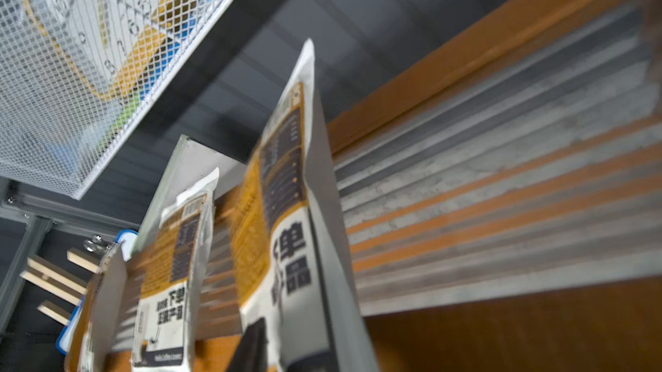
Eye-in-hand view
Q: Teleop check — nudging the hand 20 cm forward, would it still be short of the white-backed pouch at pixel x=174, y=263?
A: Nope.
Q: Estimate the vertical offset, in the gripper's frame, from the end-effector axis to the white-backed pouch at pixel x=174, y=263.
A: Down 5.7 cm.
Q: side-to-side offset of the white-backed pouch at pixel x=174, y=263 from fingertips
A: Left 7.8 cm.
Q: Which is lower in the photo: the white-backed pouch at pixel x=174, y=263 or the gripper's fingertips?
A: The gripper's fingertips.
